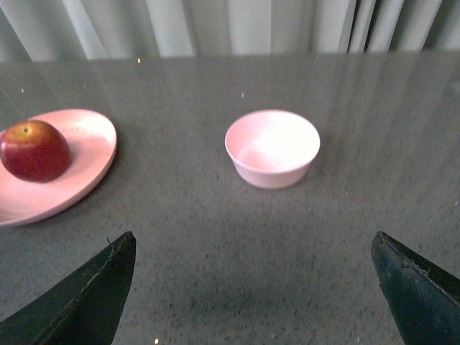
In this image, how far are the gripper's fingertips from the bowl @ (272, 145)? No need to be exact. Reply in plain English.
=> The gap from the gripper tips to the bowl is around 333 millimeters.
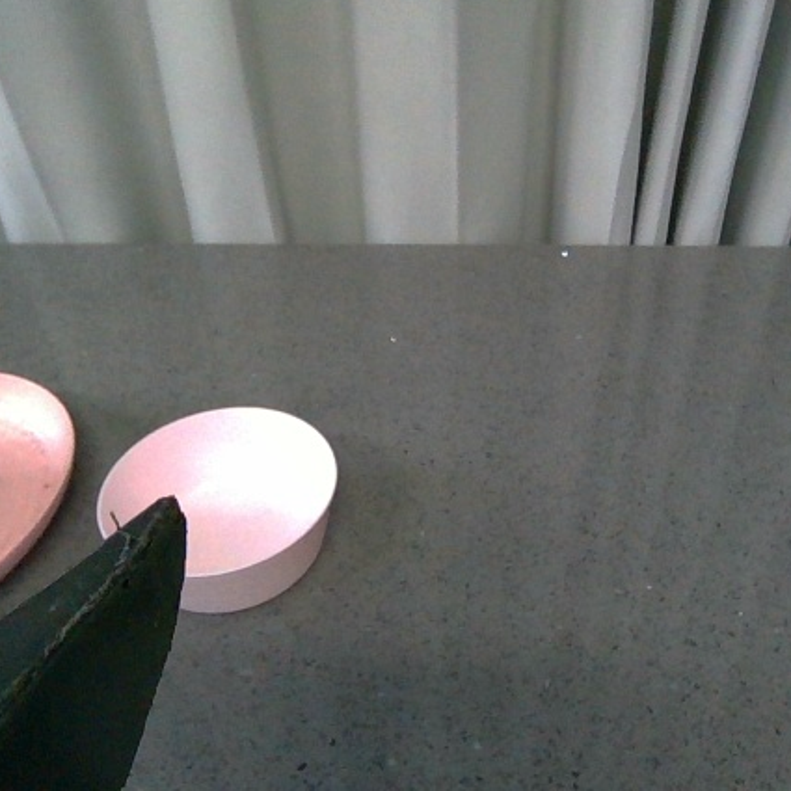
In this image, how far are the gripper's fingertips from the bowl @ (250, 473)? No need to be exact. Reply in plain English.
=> The gap from the gripper tips to the bowl @ (250, 473) is around 357 millimeters.
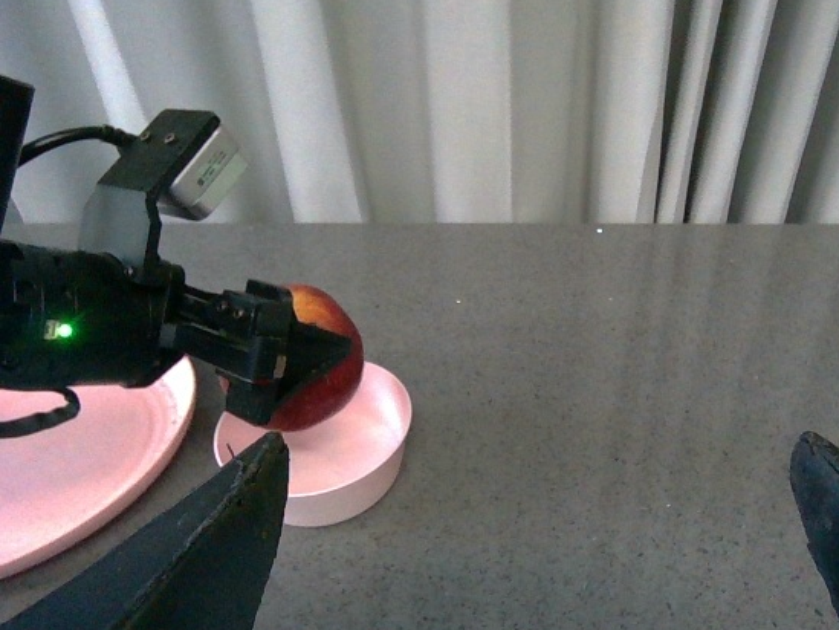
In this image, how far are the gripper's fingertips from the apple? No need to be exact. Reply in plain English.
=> The gap from the gripper tips to the apple is around 263 millimeters.
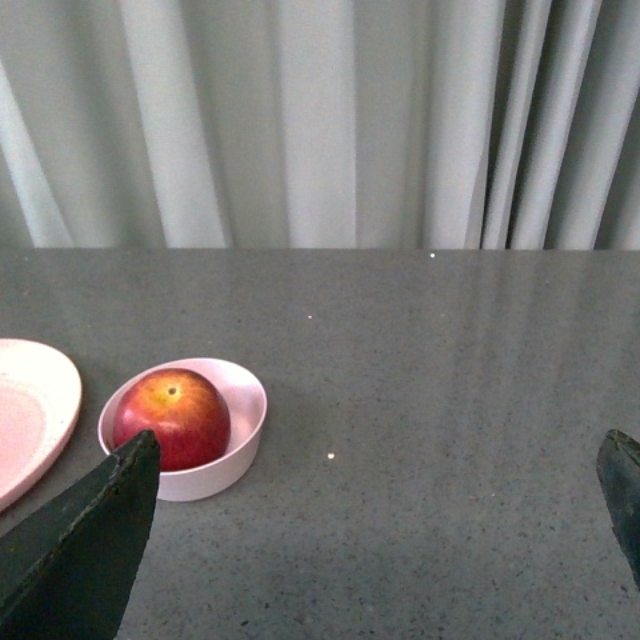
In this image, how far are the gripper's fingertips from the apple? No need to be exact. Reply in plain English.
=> The gap from the gripper tips to the apple is around 281 millimeters.
